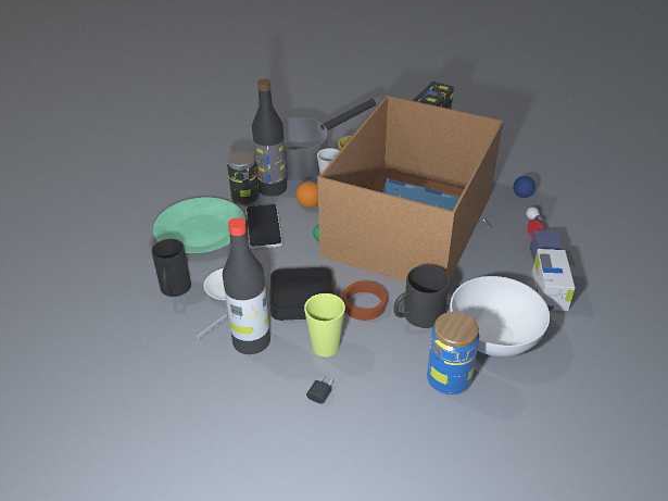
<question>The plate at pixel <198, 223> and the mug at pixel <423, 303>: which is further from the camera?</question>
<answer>The plate</answer>
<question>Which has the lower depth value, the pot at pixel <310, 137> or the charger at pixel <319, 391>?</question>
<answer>The charger</answer>
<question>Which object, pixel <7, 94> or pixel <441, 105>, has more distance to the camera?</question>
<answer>Pixel <7, 94></answer>
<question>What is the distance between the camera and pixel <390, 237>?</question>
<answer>1.47 meters</answer>
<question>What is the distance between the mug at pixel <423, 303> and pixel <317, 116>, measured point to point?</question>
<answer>0.90 meters</answer>
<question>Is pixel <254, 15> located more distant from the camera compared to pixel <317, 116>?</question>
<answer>Yes</answer>
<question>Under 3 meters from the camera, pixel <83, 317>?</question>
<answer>Yes</answer>
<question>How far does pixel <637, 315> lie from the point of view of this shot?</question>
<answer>1.44 meters</answer>
